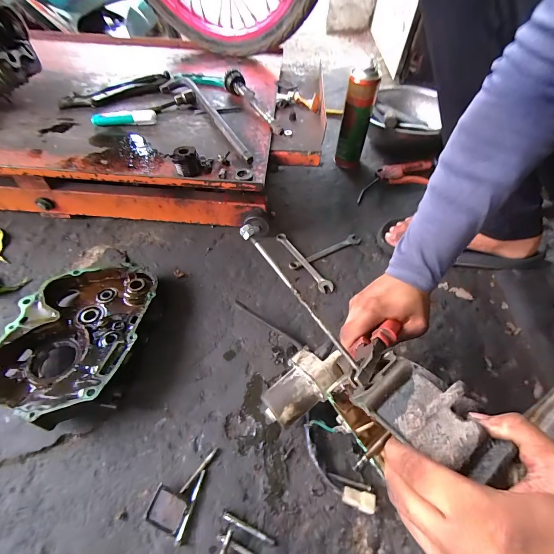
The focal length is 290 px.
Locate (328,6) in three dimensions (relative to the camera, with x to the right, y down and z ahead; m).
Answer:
(0.227, -1.182, 1.279)

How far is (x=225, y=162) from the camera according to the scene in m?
0.449

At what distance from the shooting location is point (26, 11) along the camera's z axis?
110.4cm

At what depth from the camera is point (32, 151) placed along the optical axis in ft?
1.515

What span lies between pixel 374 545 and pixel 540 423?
0.802 ft

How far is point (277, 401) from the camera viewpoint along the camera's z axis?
0.348 m

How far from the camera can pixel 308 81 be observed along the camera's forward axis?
2.199 ft

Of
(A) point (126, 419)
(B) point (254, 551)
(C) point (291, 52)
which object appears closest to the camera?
(B) point (254, 551)

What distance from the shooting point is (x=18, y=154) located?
17.63 inches

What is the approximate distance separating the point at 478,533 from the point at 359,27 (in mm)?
1819

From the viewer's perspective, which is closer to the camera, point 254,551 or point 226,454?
point 254,551

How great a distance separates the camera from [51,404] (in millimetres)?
341

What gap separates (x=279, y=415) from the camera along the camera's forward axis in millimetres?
338

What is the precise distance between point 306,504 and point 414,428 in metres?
0.218

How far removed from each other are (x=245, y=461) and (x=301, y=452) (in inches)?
2.79

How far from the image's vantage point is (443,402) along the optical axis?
214mm

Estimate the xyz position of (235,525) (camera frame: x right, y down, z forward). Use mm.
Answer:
(-46, 277, 326)

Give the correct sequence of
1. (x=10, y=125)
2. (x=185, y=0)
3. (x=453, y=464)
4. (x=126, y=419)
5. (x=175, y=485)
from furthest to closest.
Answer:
1. (x=185, y=0)
2. (x=10, y=125)
3. (x=126, y=419)
4. (x=175, y=485)
5. (x=453, y=464)

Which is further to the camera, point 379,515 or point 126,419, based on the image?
point 126,419

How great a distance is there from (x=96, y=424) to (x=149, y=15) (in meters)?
1.544

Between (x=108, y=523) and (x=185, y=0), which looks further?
(x=185, y=0)

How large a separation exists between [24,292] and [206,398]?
378 millimetres

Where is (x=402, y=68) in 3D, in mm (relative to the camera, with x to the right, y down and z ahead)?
(427, -710, 994)
